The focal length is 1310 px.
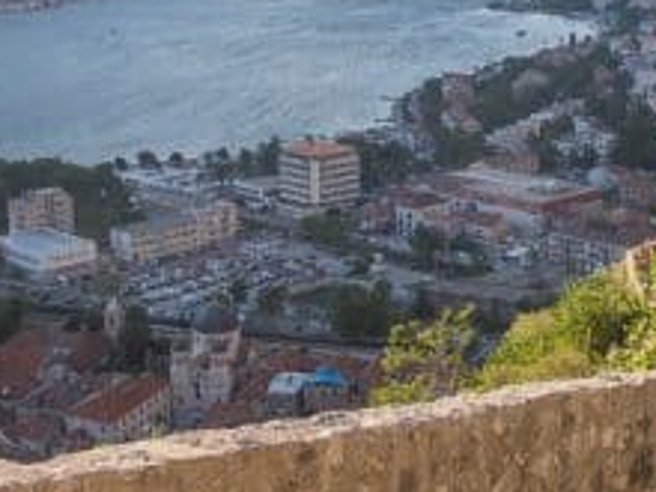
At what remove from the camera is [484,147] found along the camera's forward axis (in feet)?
226

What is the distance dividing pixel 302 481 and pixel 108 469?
1.68 ft

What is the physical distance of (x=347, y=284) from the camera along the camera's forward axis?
46702 mm

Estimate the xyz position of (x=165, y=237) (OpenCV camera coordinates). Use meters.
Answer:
(-6.43, -0.41, 53.29)

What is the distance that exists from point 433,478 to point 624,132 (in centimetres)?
6704

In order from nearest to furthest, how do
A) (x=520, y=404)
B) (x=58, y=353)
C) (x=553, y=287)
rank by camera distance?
(x=520, y=404) < (x=58, y=353) < (x=553, y=287)

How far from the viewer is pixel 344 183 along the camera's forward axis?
59329 mm

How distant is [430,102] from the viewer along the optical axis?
74.3 meters

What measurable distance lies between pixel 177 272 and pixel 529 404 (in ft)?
157

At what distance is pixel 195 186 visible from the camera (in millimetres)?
60459

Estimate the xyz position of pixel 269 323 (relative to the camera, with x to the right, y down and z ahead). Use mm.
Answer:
(-1830, 2466, 42966)

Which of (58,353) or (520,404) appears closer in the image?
(520,404)

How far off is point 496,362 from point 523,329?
4011 mm

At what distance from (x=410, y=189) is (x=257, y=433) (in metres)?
58.5

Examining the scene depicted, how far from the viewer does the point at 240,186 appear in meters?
59.9

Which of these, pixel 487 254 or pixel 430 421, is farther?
pixel 487 254

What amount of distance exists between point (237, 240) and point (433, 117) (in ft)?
67.3

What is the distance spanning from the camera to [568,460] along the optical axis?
365 centimetres

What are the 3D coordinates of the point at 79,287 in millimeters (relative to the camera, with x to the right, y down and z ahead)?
(-9148, 1484, 49885)

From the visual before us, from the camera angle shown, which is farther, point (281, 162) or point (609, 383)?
point (281, 162)

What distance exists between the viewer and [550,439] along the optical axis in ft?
11.8

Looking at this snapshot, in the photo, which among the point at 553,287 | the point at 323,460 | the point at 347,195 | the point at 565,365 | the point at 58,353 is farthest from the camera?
the point at 347,195

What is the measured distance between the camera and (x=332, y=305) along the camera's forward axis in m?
44.0
